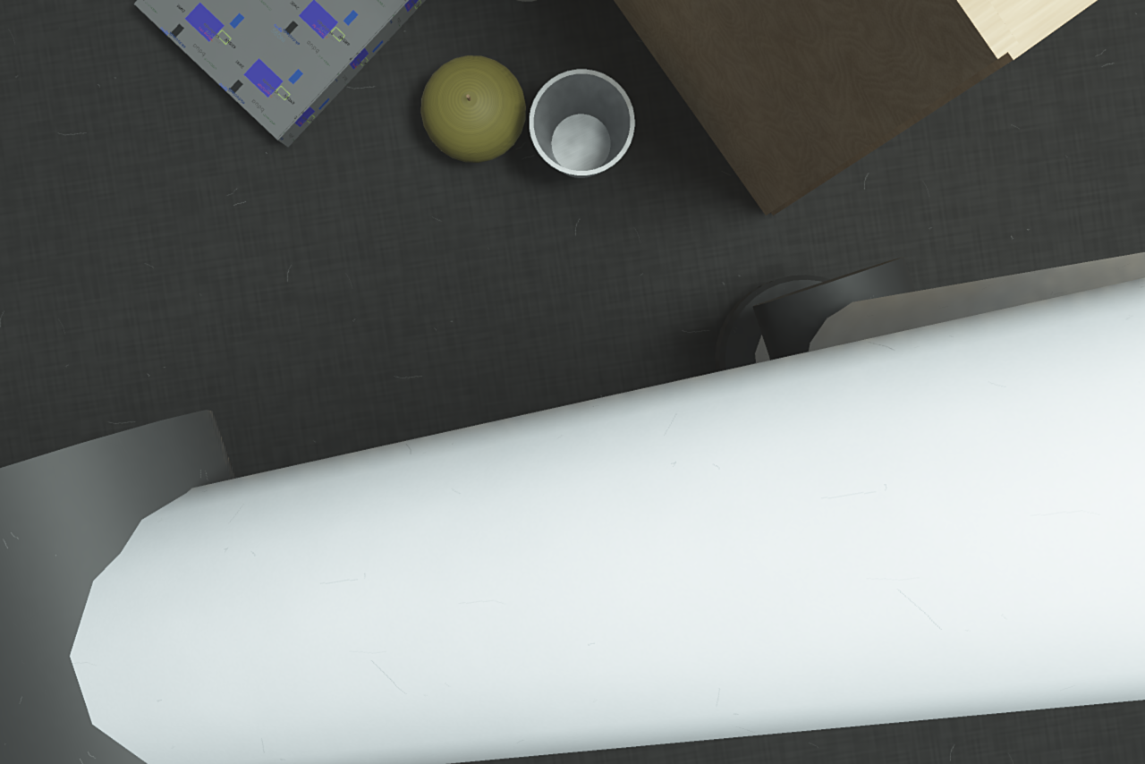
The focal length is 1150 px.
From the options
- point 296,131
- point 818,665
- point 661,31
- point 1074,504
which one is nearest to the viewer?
point 1074,504

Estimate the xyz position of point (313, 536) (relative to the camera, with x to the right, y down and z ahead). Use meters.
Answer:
(-0.056, 0.033, 0.247)

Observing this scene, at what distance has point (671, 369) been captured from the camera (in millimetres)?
907

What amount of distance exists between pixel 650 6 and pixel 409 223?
25.0 centimetres

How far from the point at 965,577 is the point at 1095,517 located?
2.3cm

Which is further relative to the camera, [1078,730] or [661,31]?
[1078,730]

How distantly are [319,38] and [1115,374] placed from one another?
77.9cm

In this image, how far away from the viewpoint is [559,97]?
84.6cm

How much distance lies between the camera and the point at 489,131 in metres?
0.837

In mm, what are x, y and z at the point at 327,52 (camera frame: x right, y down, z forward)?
(-185, -249, 868)

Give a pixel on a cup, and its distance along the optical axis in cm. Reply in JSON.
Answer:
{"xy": [581, 123], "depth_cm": 89.7}

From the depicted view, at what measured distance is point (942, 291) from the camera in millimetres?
507

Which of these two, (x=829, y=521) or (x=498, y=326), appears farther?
(x=498, y=326)

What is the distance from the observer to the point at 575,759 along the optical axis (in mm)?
917

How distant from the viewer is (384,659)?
0.235 meters

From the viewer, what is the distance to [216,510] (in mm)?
269

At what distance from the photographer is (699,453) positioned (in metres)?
0.215

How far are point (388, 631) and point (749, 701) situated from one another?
2.90 inches
